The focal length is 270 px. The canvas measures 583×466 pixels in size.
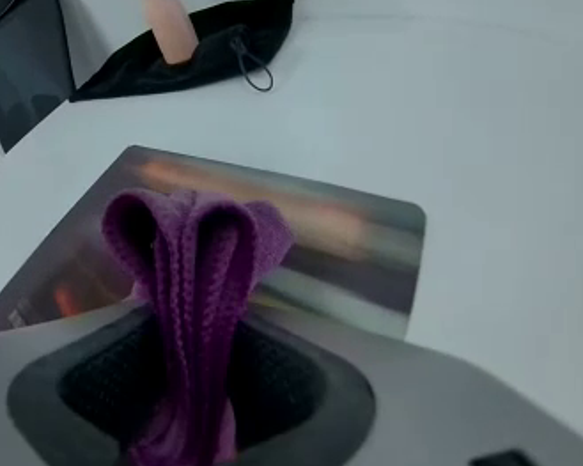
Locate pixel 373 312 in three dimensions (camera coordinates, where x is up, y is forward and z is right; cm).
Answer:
(-3.7, 13.0, 3.8)

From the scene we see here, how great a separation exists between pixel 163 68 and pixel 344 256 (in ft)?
1.157

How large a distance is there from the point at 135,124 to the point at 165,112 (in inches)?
1.46

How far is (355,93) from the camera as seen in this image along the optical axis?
0.220 metres

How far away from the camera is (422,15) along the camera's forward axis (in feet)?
0.967

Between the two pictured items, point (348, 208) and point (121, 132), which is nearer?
point (348, 208)

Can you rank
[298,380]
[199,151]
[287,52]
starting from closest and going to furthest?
[298,380] < [199,151] < [287,52]

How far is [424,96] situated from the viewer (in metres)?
0.209

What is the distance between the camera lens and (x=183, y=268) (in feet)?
0.269

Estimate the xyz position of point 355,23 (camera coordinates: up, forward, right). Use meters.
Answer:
(0.268, 0.302, 0.104)

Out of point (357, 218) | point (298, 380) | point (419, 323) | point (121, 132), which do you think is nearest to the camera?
point (298, 380)

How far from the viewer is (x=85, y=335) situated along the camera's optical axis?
63mm

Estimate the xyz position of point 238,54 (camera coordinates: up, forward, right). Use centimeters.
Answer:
(16.4, 20.9, -4.1)

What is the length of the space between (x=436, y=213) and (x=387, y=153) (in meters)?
0.053

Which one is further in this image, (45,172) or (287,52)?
(287,52)

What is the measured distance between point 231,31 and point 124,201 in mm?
236

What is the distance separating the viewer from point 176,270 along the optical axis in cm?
8.1

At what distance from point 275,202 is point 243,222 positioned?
70 mm

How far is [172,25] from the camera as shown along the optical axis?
0.258 metres

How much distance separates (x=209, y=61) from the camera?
245 mm

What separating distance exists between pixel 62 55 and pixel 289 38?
574mm

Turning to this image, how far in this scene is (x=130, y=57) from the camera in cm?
32.3
